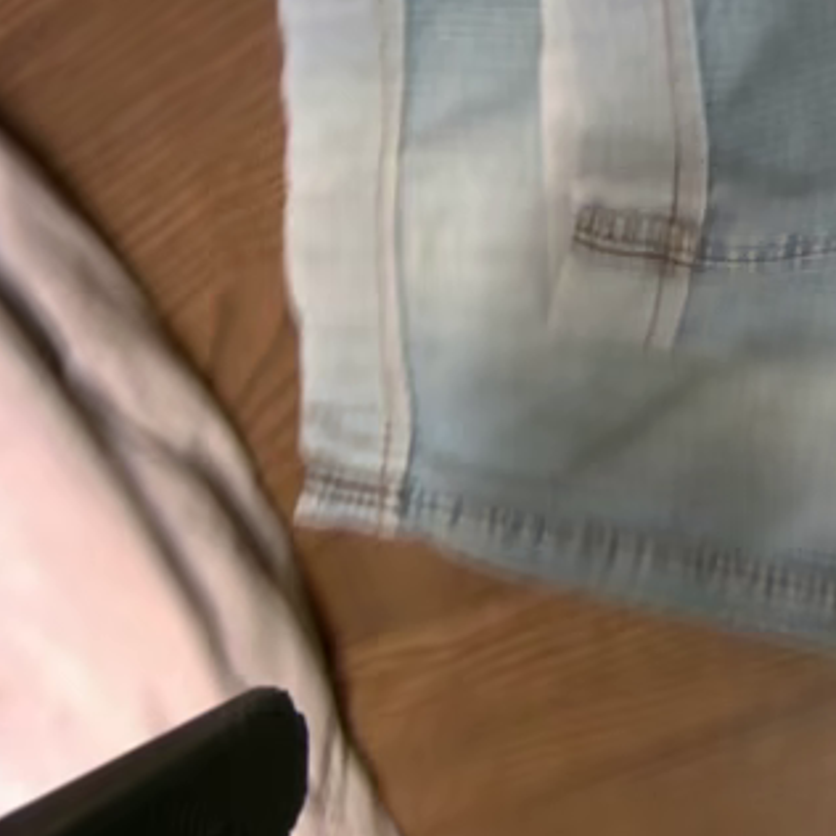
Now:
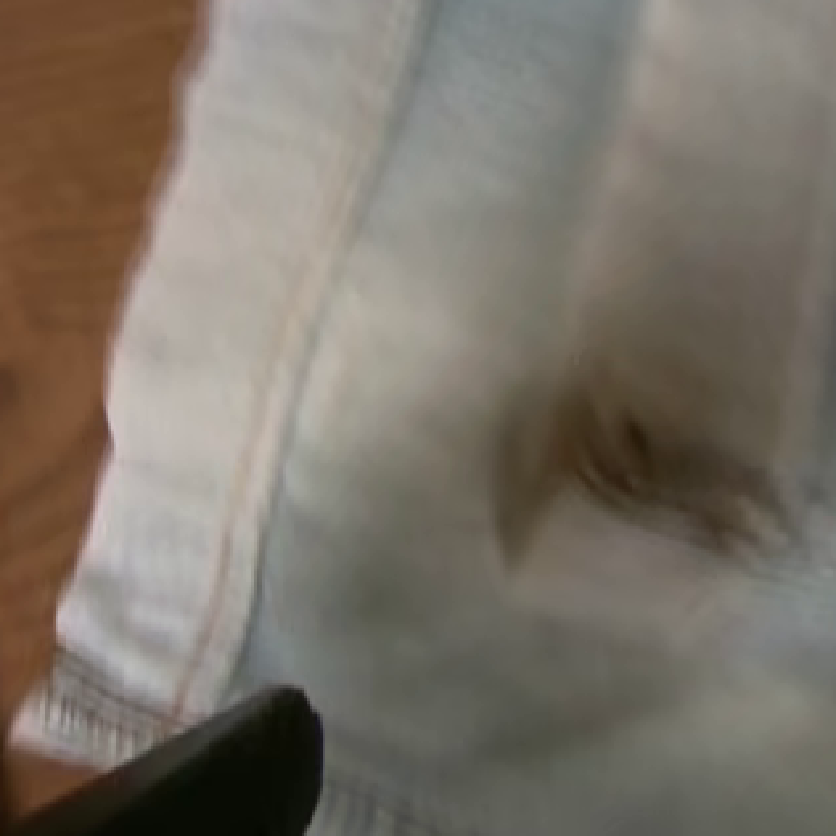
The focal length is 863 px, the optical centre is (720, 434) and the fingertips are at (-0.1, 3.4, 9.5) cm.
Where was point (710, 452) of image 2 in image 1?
[644, 206]
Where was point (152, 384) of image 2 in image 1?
[314, 277]
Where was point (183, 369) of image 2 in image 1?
[329, 261]
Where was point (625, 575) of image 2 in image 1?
[613, 306]
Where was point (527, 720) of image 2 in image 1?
[600, 433]
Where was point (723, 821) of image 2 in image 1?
[738, 470]
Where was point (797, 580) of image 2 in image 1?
[720, 279]
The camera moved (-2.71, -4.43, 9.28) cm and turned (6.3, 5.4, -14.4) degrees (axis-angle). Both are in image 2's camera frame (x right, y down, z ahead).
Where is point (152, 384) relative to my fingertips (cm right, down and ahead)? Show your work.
Same point in image 1: (314, 277)
Lens distortion: small
With the camera's turn undone = (314, 277) rotated by (-6.3, -5.4, 14.4) degrees = (263, 259)
Parallax in y = 259 − 384 = -125 px
Pixels from centre = 259 − 434 = -175 px
Depth = (focal length × move down − pixels from centre × move ahead) ÷ parallax = (863 × (-4.43) − (-175) × 9.28) ÷ (-125) = (-3823.09 − (-1624)) ÷ (-125) = -2199.09 ÷ (-125) = 17.6 cm
Right of the camera = (x − centre x) × depth ÷ focal length = (152 − 720) × 17.6 ÷ 863 = -11.6 cm
Down from the camera = (y − centre y) × depth ÷ focal length = (384 − 434) × 17.6 ÷ 863 = -1.0 cm
Offset = (right, down, depth) − fingertips = (-11.6, -1.0, 17.6) − (-0.1, 3.4, 9.5) = (-11.5, -4.4, 8.1) cm
If I closed now, would that point be between the fingertips? no
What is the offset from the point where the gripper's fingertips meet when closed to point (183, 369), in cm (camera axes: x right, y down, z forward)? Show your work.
Same point in image 1: (329, 261)
Lens distortion: small
With the camera's turn undone = (329, 261) rotated by (-6.3, -5.4, 14.4) degrees = (283, 248)
Parallax in y = 248 − 369 = -121 px
Pixels from centre = 248 − 434 = -186 px
Depth = (focal length × move down − pixels from centre × move ahead) ÷ parallax = (863 × (-4.43) − (-186) × 9.28) ÷ (-121) = (-3823.09 − (-1726.08)) ÷ (-121) = -2097.01 ÷ (-121) = 17.3 cm
Right of the camera = (x − centre x) × depth ÷ focal length = (183 − 720) × 17.3 ÷ 863 = -10.8 cm
Down from the camera = (y − centre y) × depth ÷ focal length = (369 − 434) × 17.3 ÷ 863 = -1.3 cm
Offset = (right, down, depth) − fingertips = (-10.8, -1.3, 17.3) − (-0.1, 3.4, 9.5) = (-10.7, -4.7, 7.8) cm
If I closed now, would that point be between the fingertips? no
